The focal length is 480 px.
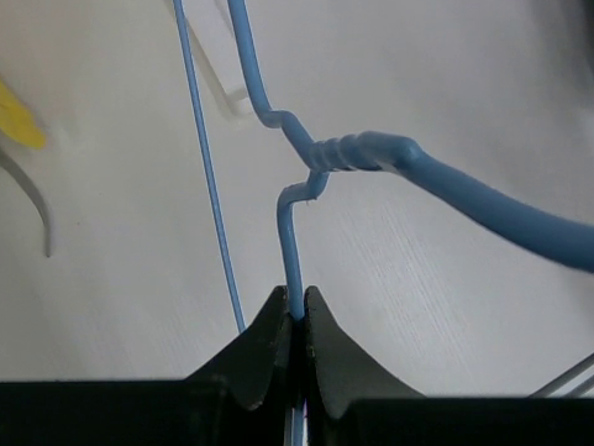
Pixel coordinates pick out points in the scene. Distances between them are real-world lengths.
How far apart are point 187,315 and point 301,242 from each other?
119 millimetres

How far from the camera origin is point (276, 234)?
17.03 inches

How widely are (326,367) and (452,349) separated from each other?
404 millimetres

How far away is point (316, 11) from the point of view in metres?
0.464

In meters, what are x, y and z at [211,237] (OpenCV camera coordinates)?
(-0.075, 0.013, 0.423)

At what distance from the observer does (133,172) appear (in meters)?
0.418

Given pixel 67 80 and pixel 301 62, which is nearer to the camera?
pixel 67 80

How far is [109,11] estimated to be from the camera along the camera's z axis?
0.429 metres

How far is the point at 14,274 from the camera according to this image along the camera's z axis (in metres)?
0.391

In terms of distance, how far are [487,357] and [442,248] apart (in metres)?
0.112

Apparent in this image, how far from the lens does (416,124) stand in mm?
469

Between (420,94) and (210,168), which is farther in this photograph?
(420,94)

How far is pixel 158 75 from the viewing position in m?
0.430

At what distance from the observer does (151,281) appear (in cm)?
41.0

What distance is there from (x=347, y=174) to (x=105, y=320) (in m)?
0.248

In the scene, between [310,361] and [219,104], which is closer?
[310,361]

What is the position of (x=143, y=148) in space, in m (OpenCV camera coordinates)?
(-0.134, -0.064, 0.421)

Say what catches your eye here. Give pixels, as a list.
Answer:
- hanger (473, 205)
